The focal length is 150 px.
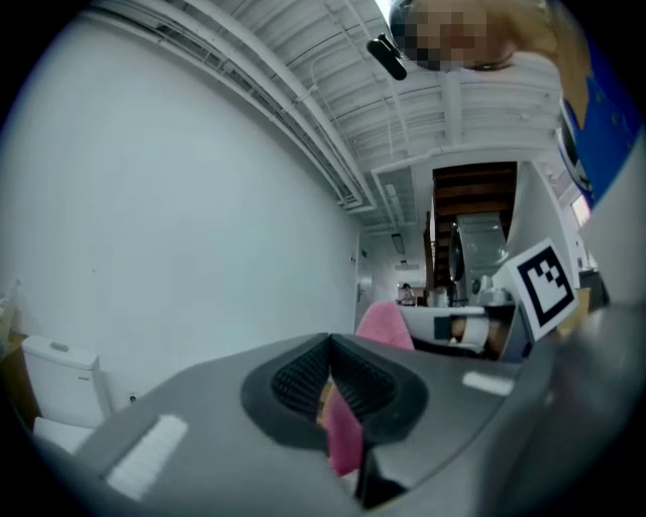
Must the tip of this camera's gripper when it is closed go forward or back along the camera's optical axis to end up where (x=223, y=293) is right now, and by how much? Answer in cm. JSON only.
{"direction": "forward", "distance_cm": 73.8}

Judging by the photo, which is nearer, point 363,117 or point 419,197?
point 363,117

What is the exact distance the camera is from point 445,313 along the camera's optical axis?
11.8 centimetres

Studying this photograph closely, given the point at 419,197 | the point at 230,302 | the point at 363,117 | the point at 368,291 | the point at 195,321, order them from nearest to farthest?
the point at 195,321, the point at 230,302, the point at 363,117, the point at 419,197, the point at 368,291

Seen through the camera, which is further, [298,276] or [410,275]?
[410,275]

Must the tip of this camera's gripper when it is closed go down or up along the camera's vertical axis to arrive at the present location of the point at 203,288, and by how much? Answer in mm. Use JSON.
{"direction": "down", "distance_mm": 136}

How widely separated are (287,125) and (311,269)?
154.0 cm

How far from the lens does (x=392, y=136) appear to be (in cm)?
144.3

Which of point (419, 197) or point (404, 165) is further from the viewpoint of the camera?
point (419, 197)

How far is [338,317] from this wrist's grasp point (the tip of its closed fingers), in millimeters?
2108

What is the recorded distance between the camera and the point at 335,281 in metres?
2.057

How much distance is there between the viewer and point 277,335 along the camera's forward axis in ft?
3.812

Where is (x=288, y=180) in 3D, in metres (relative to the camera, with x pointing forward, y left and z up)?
(1.417, 0.393, 0.770)

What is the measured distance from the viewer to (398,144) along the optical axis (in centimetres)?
152.9

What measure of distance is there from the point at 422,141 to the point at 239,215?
2.164 meters

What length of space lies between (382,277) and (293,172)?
3126mm

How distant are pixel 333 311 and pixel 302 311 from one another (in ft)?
2.046

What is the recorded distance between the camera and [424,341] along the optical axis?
0.128m

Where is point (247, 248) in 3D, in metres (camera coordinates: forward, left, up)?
(1.029, 0.575, 0.054)

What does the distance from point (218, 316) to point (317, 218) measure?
1.421 m

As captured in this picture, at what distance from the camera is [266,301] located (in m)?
1.128

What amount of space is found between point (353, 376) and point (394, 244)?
12.629ft

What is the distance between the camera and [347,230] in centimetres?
252.4

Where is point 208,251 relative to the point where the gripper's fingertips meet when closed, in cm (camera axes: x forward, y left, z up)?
(68.0, 73.1, 8.1)

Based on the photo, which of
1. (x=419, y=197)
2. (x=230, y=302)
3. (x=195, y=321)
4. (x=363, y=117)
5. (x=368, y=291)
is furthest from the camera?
(x=368, y=291)

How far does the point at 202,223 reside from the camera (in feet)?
2.505

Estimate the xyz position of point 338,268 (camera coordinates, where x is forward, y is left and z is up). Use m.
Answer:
(2.146, -0.164, -0.166)
